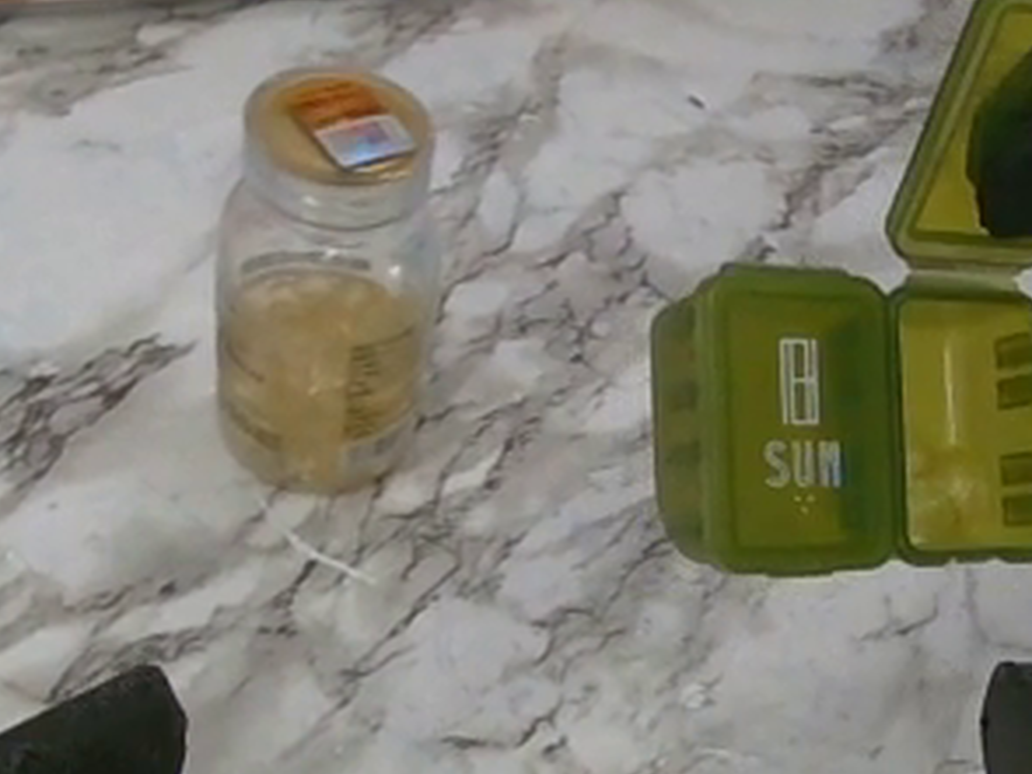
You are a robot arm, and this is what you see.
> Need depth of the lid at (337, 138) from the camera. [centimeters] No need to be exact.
28 cm
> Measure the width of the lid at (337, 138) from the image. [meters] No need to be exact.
0.04 m
